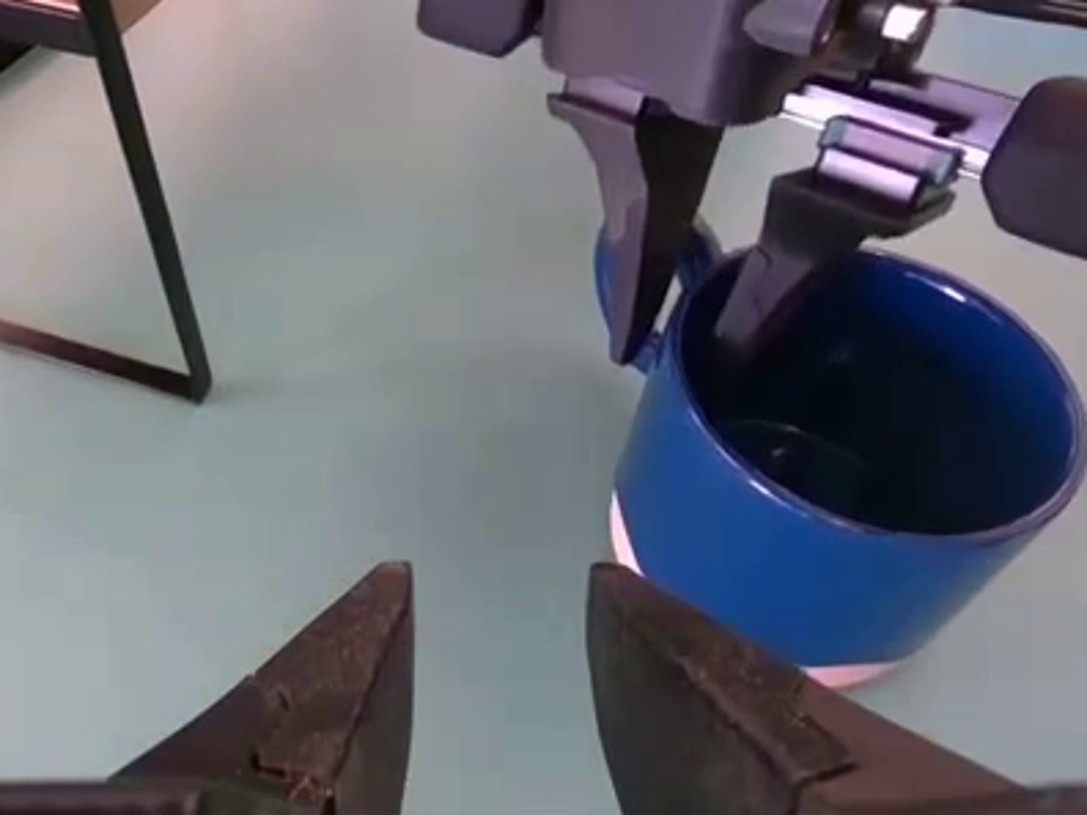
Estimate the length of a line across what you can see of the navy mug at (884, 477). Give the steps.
Real size ≈ 9.4 cm
Edges: (650, 338), (1014, 554)
Size in pixels = √((1014 − 650)² + (554 − 338)²) = 423 px
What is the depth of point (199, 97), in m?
0.45
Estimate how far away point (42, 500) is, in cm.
29.6
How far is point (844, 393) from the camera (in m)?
0.26
